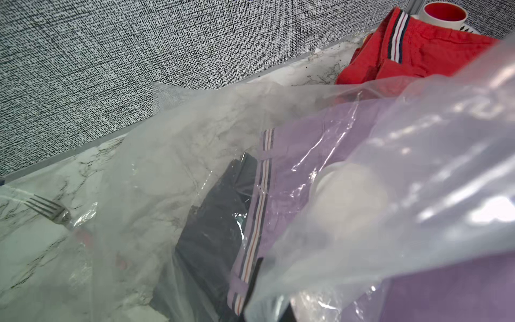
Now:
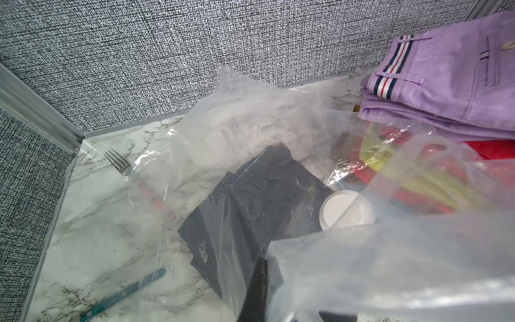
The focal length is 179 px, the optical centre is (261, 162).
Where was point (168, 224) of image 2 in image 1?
[119, 274]
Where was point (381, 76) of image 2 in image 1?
moved
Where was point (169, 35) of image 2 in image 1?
[79, 42]
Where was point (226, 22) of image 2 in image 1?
[151, 15]
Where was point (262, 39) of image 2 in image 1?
[202, 31]
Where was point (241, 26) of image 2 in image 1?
[172, 18]
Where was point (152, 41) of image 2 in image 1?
[57, 51]
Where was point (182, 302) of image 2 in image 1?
out of view
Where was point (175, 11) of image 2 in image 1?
[77, 10]
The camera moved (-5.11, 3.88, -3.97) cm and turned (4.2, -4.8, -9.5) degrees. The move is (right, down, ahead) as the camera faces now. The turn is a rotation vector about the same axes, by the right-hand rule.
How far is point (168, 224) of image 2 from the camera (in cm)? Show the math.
In image 1: (119, 274)
Lens distortion: small, but non-square pixels can throw off triangulation
Depth ≈ 31.3 cm
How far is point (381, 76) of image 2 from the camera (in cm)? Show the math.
In image 1: it moved, so can't triangulate
Depth ≈ 28.0 cm
